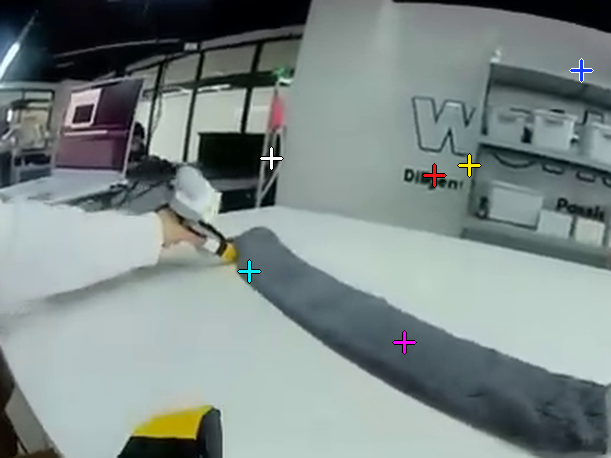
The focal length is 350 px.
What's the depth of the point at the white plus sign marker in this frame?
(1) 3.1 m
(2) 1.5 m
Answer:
1
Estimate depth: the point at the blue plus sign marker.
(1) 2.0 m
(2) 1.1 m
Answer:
1
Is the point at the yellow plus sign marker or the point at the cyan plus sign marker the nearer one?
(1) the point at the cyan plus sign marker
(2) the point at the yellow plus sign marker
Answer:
1
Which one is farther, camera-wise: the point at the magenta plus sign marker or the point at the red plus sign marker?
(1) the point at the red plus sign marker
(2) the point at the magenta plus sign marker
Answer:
1
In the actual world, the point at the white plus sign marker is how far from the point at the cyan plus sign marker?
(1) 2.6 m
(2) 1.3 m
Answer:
1
